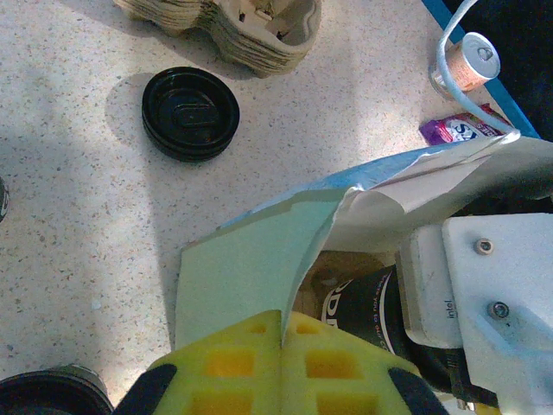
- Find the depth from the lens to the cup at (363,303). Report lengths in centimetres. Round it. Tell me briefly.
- 23 centimetres from the camera.
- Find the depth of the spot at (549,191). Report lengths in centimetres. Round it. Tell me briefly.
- 15 centimetres from the camera.
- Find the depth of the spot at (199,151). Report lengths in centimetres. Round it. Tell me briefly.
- 31 centimetres from the camera.
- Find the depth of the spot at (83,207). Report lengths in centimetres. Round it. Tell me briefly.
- 30 centimetres from the camera.
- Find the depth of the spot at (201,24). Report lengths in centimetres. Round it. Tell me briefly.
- 33 centimetres from the camera.
